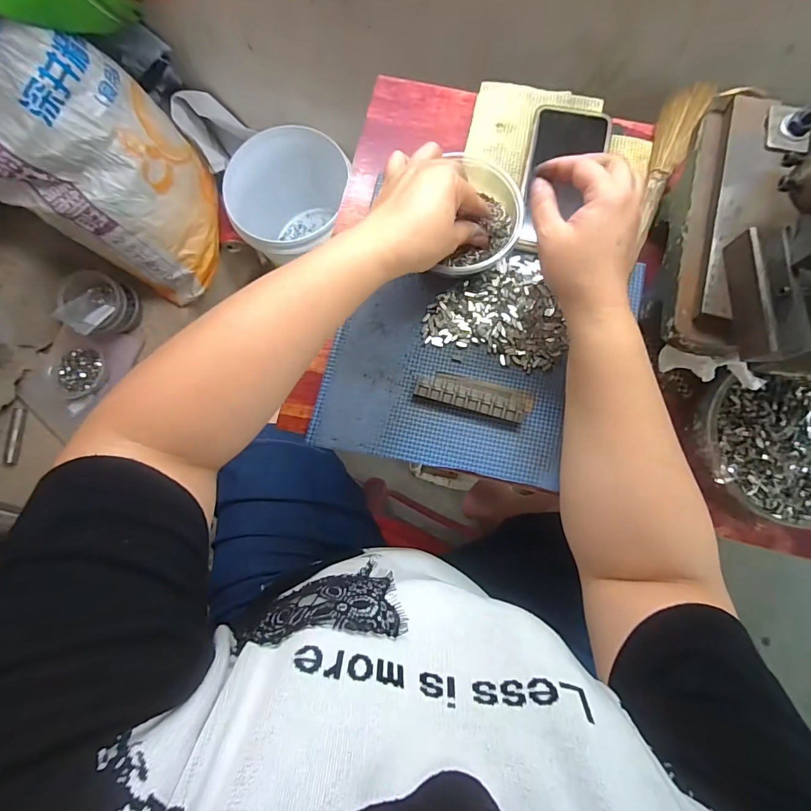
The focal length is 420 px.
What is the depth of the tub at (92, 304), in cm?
84.5
